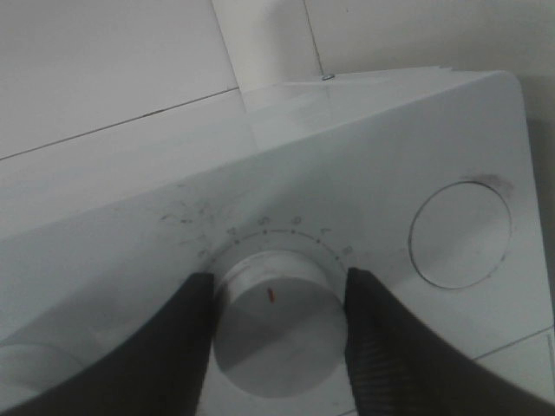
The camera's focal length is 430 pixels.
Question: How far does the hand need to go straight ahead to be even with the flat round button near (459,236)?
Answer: 1.9 centimetres

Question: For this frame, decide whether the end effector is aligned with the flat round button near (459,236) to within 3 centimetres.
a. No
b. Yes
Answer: a

